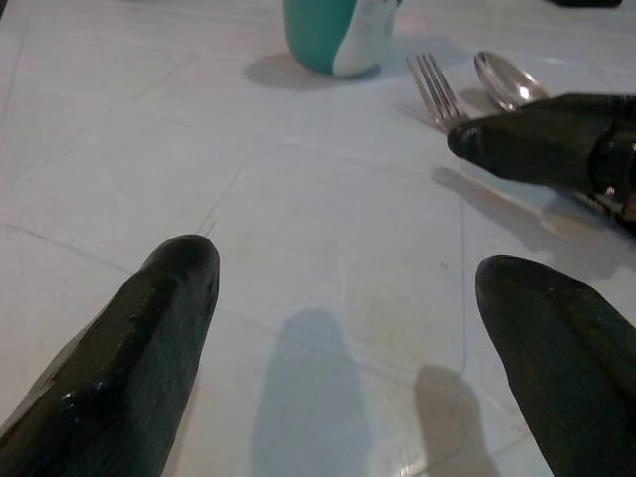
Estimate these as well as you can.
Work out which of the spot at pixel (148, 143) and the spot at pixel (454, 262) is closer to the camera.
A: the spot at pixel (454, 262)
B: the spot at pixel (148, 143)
A: the spot at pixel (454, 262)
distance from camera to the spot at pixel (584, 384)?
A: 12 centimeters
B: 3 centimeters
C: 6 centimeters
C: 6 centimeters
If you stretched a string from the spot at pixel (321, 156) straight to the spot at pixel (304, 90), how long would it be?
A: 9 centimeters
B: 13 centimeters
A: 9 centimeters
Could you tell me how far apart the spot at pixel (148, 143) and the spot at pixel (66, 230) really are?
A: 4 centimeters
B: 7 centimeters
B: 7 centimeters
